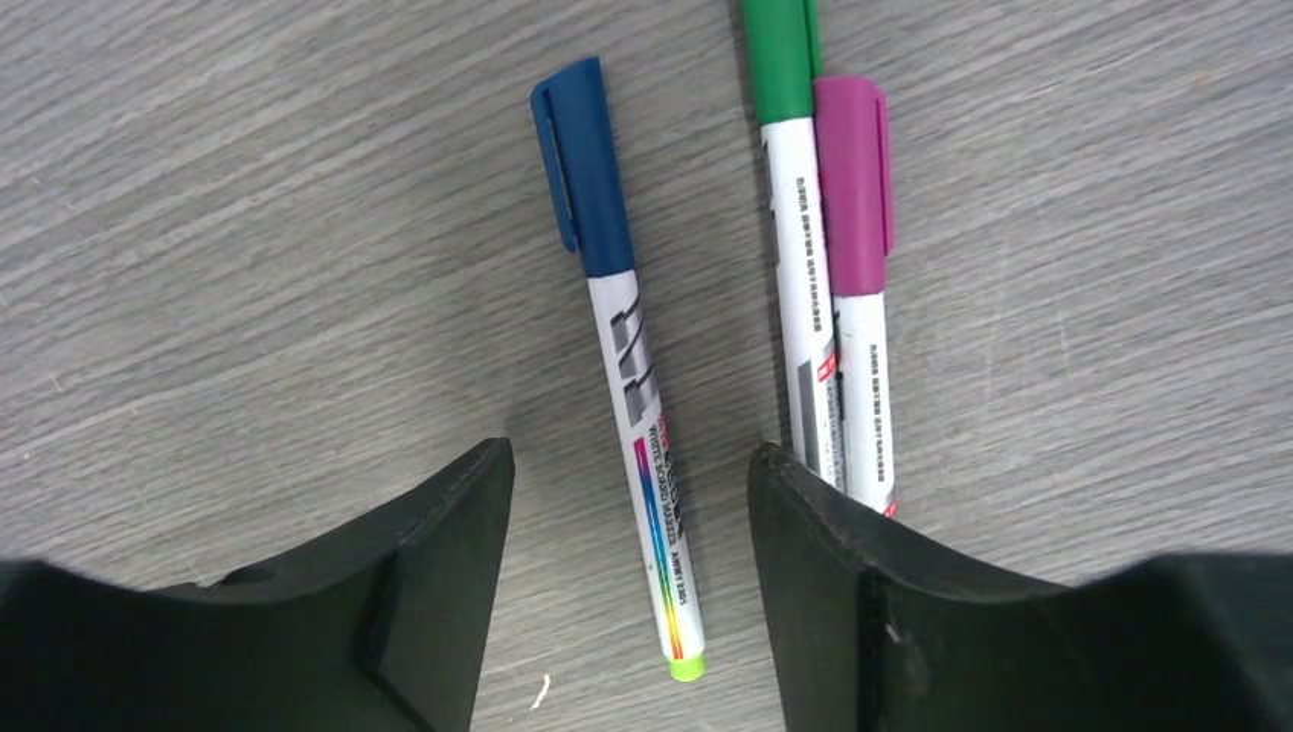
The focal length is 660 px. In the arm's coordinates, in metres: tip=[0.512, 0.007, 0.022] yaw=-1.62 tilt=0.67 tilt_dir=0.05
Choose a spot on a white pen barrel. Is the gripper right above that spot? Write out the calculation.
White pen barrel: pixel (616, 308)
Where the gripper would land: (625, 454)
Gap right in the picture ≈ -0.001 m
Gap up in the picture ≈ 0.034 m
Picture right, in the arm's axes = (cos(yaw), sin(yaw)) = (cos(-1.62), sin(-1.62)) = (-0.049, -0.999)
Picture up, in the arm's axes = (-sin(yaw), cos(yaw)) = (0.999, -0.049)
Move = gap right × picture right + gap up × picture up = -0.001 × (-0.049, -0.999) + 0.034 × (0.999, -0.049) = (0.034, -0.001) m
New position = tip + move = (0.512, 0.007) + (0.034, -0.001) = (0.546, 0.006) m
Length of the move = √(0.034² + (-0.001)²) = 0.034 m
Lined up (within 0.02 m)? 0.034 ≥ 0.02, so no
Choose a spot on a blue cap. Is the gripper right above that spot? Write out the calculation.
Blue cap: pixel (567, 99)
Where the gripper would land: (625, 454)
Gap right in the picture ≈ -0.010 m
Gap up in the picture ≈ 0.074 m
Picture right, in the arm's axes = (cos(yaw), sin(yaw)) = (cos(-1.62), sin(-1.62)) = (-0.049, -0.999)
Picture up, in the arm's axes = (-sin(yaw), cos(yaw)) = (0.999, -0.049)
Move = gap right × picture right + gap up × picture up = -0.010 × (-0.049, -0.999) + 0.074 × (0.999, -0.049) = (0.074, 0.006) m
New position = tip + move = (0.512, 0.007) + (0.074, 0.006) = (0.586, 0.013) m
Length of the move = √(0.074² + 0.006²) = 0.074 m
Lined up (within 0.02 m)? 0.074 ≥ 0.02, so no
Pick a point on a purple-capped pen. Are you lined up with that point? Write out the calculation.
Purple-capped pen: pixel (850, 115)
Where the gripper would land: (625, 454)
Gap right in the picture ≈ 0.044 m
Gap up in the picture ≈ 0.071 m
Picture right, in the arm's axes = (cos(yaw), sin(yaw)) = (cos(-1.62), sin(-1.62)) = (-0.049, -0.999)
Picture up, in the arm's axes = (-sin(yaw), cos(yaw)) = (0.999, -0.049)
Move = gap right × picture right + gap up × picture up = 0.044 × (-0.049, -0.999) + 0.071 × (0.999, -0.049) = (0.069, -0.047) m
New position = tip + move = (0.512, 0.007) + (0.069, -0.047) = (0.581, -0.040) m
Length of the move = √(0.069² + (-0.047)²) = 0.083 m
Lined up (within 0.02 m)? 0.083 ≥ 0.02, so no
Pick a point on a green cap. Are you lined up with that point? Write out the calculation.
Green cap: pixel (782, 44)
Where the gripper would land: (625, 454)
Gap right in the picture ≈ 0.030 m
Gap up in the picture ≈ 0.083 m
Picture right, in the arm's axes = (cos(yaw), sin(yaw)) = (cos(-1.62), sin(-1.62)) = (-0.049, -0.999)
Picture up, in the arm's axes = (-sin(yaw), cos(yaw)) = (0.999, -0.049)
Move = gap right × picture right + gap up × picture up = 0.030 × (-0.049, -0.999) + 0.083 × (0.999, -0.049) = (0.081, -0.034) m
New position = tip + move = (0.512, 0.007) + (0.081, -0.034) = (0.593, -0.027) m
Length of the move = √(0.081² + (-0.034)²) = 0.088 m
Lined up (within 0.02 m)? 0.088 ≥ 0.02, so no
